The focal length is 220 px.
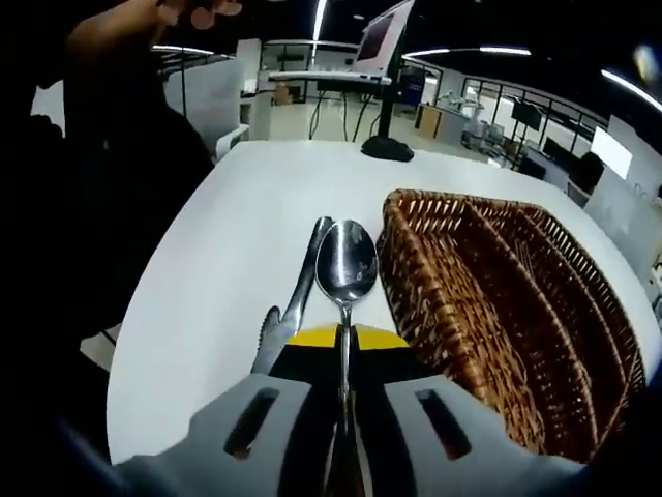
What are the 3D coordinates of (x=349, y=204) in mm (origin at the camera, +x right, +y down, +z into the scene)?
(7, -28, 237)

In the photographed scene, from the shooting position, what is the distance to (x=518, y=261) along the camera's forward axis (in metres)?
0.12

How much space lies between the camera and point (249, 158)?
0.33 metres

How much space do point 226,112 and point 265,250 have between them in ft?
2.91

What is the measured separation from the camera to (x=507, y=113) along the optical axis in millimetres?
3635

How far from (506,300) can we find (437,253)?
0.08m

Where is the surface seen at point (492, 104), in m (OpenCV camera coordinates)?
(3.807, -3.212, 3.889)

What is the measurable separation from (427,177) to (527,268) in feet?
0.72

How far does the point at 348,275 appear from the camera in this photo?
0.14 m

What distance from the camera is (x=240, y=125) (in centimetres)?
79.1

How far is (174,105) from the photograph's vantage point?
0.67 m

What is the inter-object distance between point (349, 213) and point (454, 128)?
5.34 m

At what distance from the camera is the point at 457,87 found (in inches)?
173.37

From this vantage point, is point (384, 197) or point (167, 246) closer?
point (167, 246)

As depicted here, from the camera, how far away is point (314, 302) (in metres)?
0.14

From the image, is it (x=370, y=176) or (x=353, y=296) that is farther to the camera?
(x=370, y=176)

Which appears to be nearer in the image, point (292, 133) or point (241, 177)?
point (241, 177)

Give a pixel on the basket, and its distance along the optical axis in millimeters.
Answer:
[497, 300], 131 millimeters
